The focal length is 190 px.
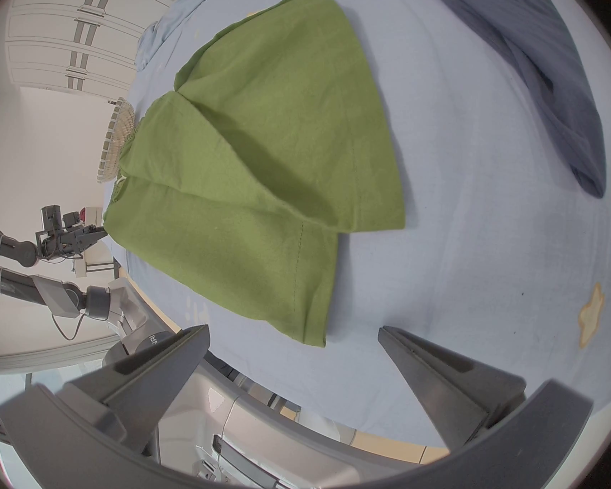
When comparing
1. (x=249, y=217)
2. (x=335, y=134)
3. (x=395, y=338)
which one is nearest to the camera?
(x=395, y=338)

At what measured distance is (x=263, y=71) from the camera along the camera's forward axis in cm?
11.7

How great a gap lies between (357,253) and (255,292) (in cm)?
6.6

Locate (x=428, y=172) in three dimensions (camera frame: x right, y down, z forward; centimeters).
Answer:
(6.2, -3.5, 8.0)

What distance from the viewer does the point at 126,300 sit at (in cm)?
31.3

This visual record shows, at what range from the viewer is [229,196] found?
12.2 centimetres

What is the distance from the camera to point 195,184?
145 millimetres

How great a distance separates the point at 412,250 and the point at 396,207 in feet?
0.074

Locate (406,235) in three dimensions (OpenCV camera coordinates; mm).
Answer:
(50, -4, 87)

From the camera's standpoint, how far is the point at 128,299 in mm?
312

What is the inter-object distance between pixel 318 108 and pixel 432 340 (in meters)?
0.149

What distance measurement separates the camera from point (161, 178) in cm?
16.6

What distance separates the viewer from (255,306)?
11.2 cm

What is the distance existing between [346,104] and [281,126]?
46 mm

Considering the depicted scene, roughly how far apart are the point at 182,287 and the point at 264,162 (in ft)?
0.568

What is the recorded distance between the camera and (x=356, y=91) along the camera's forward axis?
8.9 centimetres

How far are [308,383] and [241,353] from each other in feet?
0.214

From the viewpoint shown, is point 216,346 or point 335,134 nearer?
point 335,134

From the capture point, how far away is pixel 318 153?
104 mm

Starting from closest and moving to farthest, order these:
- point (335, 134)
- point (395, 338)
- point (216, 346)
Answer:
point (395, 338) → point (335, 134) → point (216, 346)

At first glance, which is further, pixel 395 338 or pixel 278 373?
pixel 278 373

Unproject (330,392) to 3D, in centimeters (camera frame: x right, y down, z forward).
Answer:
(1.8, 10.0, 10.7)

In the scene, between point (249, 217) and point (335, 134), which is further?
point (249, 217)
